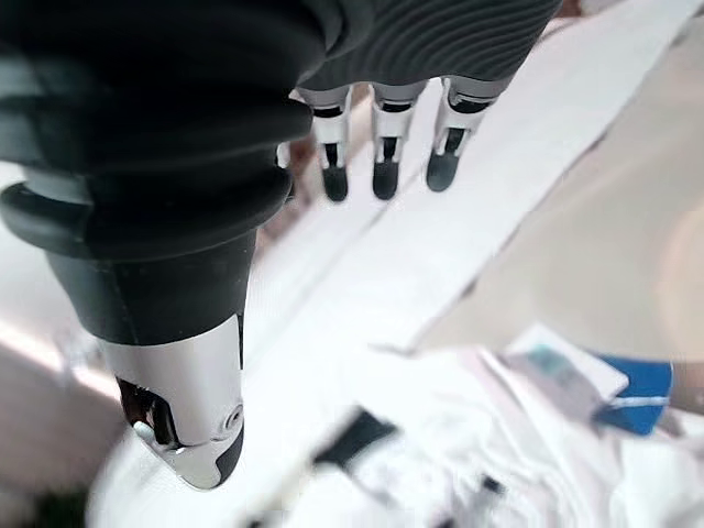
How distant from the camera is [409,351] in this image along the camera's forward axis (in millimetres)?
413

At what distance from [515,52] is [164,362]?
0.118 meters

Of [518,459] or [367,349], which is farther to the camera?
[367,349]

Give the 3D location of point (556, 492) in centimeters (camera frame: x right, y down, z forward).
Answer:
(14.5, 13.9, 22.9)

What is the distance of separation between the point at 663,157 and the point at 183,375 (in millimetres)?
448

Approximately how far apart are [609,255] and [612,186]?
9.5 centimetres

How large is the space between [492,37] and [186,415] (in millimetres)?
118

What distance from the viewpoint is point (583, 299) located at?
0.298 m

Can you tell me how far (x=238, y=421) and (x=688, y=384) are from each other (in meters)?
0.276

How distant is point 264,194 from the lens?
0.062 meters

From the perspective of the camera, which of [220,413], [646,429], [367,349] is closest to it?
[220,413]

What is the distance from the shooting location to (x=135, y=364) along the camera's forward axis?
0.066 meters

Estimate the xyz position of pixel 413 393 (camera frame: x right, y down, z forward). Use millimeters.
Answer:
(80, 116, 360)

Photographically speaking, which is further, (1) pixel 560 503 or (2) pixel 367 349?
(2) pixel 367 349

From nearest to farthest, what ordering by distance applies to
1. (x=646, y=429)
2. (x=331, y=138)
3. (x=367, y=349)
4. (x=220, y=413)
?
(x=220, y=413) < (x=331, y=138) < (x=646, y=429) < (x=367, y=349)

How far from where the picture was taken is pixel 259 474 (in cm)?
48.0

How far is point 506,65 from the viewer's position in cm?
10.1

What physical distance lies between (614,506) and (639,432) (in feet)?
0.157

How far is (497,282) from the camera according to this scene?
0.383 meters

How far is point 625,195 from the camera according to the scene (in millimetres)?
334

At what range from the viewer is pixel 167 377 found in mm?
69

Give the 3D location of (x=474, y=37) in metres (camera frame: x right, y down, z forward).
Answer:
(0.036, -0.063, 0.090)

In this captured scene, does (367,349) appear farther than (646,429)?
Yes
